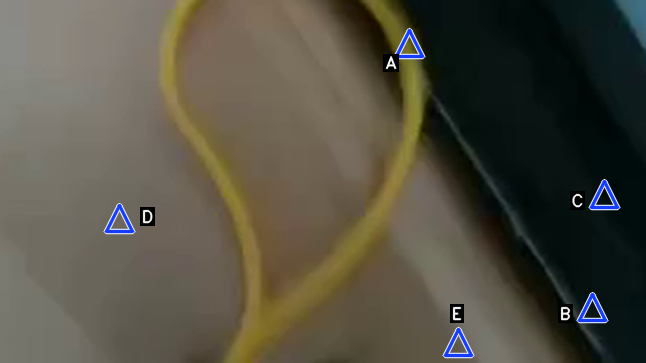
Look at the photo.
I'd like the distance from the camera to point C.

Approximately 9.2 centimetres.

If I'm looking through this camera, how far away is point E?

Approximately 9.4 centimetres.

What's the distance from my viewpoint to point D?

Approximately 8.8 centimetres.

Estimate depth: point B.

Approximately 9.5 centimetres.

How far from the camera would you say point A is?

Approximately 8.7 centimetres.

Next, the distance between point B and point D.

Approximately 5.6 centimetres.

